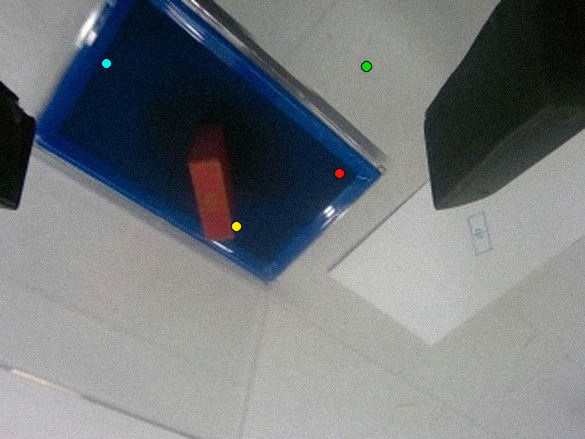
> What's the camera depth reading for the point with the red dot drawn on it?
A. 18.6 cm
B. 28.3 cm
A. 18.6 cm
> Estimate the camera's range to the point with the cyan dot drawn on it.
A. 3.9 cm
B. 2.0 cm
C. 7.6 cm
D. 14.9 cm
D. 14.9 cm
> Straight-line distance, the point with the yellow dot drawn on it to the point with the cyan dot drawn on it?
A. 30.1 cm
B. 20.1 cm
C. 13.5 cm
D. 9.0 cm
D. 9.0 cm
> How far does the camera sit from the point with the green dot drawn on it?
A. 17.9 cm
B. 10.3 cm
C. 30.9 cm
A. 17.9 cm
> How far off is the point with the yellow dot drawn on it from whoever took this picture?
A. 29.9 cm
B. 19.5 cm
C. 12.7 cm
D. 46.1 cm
B. 19.5 cm
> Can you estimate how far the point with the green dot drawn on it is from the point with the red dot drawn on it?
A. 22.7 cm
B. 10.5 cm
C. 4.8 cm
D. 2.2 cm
C. 4.8 cm
